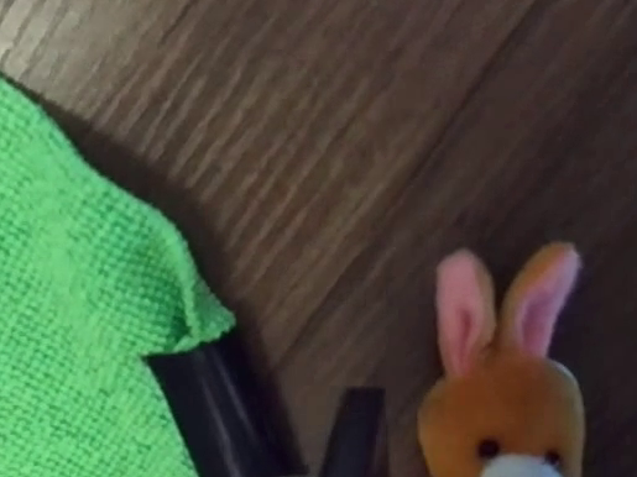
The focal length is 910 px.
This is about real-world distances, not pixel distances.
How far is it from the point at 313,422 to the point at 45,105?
0.083 metres

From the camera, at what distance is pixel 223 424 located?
7.59 inches

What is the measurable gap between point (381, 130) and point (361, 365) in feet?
0.169

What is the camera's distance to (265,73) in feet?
0.587

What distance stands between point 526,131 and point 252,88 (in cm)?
5.3

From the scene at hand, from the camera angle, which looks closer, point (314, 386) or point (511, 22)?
point (511, 22)

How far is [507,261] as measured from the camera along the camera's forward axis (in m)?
0.188

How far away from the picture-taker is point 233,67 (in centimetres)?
17.9

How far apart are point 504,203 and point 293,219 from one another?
0.140ft

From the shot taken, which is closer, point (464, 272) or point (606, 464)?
point (464, 272)

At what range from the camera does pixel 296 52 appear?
0.177 meters

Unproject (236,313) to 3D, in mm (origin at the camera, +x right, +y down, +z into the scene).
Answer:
(-17, 16, 195)

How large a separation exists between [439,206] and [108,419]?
85mm

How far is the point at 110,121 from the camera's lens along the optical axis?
0.184 meters

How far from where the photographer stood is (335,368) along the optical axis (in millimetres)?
198

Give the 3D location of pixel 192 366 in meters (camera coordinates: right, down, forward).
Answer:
(-0.025, 0.026, 0.190)

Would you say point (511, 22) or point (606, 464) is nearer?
point (511, 22)

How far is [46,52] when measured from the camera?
18.1 centimetres

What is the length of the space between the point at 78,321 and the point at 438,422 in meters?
0.075

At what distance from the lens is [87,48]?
0.180 metres

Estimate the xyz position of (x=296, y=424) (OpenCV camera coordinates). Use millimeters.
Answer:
(-5, 41, 203)
